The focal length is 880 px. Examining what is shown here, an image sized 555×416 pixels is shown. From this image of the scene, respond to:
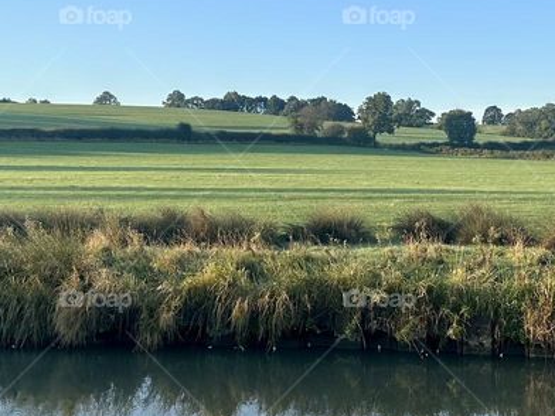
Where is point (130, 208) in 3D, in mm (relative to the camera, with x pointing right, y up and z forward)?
(-4369, 19, 27212)

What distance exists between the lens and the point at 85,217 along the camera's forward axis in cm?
2057

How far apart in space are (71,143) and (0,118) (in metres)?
14.9

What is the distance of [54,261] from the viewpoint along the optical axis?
15913 mm

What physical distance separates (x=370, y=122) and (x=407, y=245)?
60125 millimetres

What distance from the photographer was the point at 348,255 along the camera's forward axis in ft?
56.7

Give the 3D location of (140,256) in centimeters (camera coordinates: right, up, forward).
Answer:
(-252, -88, 1696)

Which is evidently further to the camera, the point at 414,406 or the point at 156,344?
the point at 156,344

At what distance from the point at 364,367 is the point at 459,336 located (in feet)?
5.41

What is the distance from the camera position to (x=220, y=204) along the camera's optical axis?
30907 millimetres

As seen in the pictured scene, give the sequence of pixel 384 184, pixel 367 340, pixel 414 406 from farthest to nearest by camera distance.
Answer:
pixel 384 184 > pixel 367 340 > pixel 414 406

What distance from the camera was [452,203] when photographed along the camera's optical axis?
33491 mm

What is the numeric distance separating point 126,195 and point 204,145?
3287 cm

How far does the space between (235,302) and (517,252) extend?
6.32 m

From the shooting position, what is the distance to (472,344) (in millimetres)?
14658

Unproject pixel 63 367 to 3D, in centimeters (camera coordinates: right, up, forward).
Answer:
(-330, -244, 1445)

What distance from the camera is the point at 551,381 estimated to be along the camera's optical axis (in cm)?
1347

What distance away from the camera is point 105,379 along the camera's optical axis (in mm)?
13877

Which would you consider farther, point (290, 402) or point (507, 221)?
point (507, 221)

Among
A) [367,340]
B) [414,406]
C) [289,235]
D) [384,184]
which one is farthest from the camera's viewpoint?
[384,184]

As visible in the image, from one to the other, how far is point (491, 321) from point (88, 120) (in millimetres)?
66960

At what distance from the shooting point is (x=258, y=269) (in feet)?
52.6
